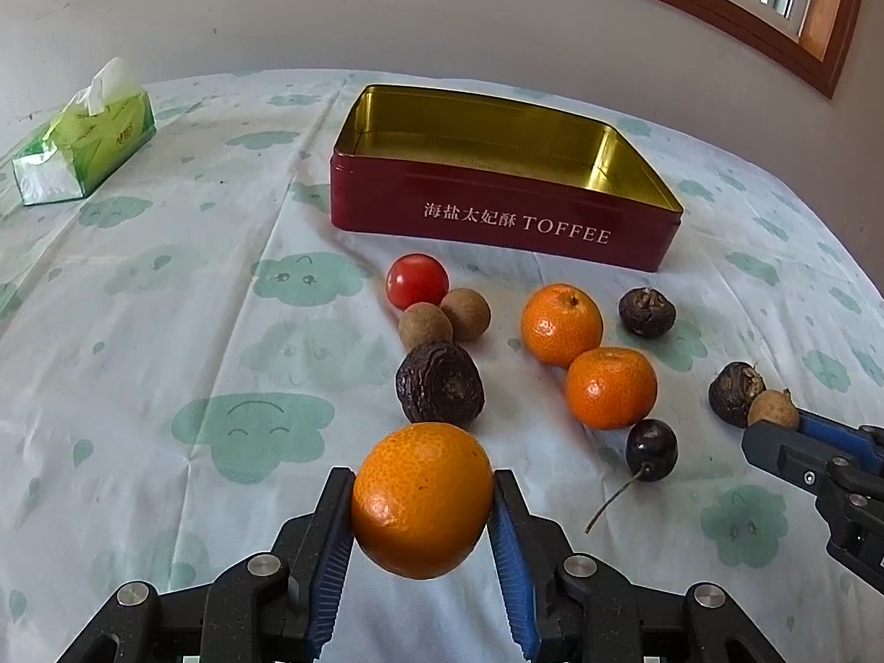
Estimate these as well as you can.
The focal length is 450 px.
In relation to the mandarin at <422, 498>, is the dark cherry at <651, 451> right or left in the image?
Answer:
Right.
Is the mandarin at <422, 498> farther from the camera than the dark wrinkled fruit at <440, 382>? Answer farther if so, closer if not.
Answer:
Closer.
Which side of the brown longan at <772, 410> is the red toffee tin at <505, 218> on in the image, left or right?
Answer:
Left.
